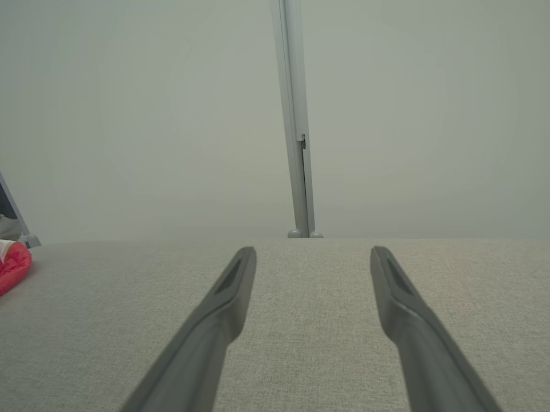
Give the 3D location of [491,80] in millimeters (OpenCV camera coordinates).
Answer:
(451, -265, 553)

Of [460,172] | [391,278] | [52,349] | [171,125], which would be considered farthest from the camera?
[171,125]

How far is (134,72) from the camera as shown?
2.545ft

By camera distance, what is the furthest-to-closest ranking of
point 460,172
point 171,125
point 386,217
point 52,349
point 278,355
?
point 171,125
point 386,217
point 460,172
point 52,349
point 278,355

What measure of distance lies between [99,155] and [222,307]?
96.5 centimetres

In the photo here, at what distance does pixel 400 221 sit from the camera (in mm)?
703

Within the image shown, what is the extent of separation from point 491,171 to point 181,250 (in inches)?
26.79

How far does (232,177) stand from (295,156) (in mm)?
189

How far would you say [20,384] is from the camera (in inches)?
9.66

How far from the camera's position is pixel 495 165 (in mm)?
597

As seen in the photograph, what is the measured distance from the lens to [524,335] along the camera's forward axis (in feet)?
0.70

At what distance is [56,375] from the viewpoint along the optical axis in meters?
0.25

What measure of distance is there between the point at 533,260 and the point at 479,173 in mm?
354

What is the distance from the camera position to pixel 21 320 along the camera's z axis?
0.33 metres

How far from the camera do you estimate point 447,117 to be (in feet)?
1.97

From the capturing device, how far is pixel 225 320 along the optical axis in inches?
2.98

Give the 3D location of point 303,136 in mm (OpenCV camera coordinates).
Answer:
(71, -172, 712)

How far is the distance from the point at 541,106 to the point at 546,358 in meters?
0.59

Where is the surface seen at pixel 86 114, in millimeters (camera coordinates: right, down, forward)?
(-520, -253, 853)

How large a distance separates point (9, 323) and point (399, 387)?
0.42m

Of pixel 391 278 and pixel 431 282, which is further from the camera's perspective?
pixel 431 282

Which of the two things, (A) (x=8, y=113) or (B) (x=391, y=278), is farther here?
(A) (x=8, y=113)

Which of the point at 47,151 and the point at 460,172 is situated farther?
the point at 47,151
